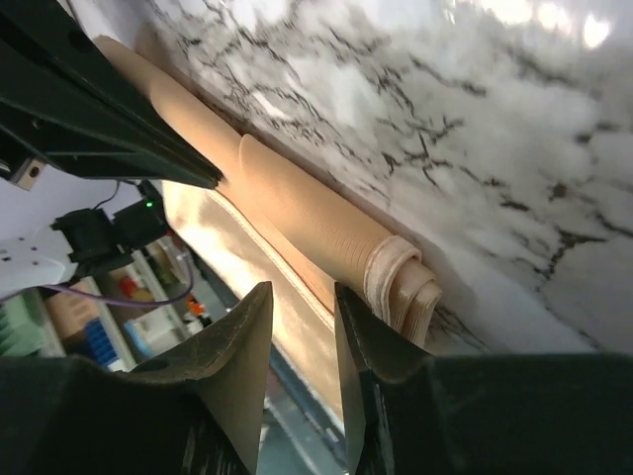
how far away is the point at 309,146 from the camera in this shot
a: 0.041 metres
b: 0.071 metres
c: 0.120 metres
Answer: c
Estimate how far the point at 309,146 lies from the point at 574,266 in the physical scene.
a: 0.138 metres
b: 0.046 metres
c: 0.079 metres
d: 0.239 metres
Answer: c
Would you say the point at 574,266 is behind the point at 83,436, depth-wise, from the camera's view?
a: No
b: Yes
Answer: b
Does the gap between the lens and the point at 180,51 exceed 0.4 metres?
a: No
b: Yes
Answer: a
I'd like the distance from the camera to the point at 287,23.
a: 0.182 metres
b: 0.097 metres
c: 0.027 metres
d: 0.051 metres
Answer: b
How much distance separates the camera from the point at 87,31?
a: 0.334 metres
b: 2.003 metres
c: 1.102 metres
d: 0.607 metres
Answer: a
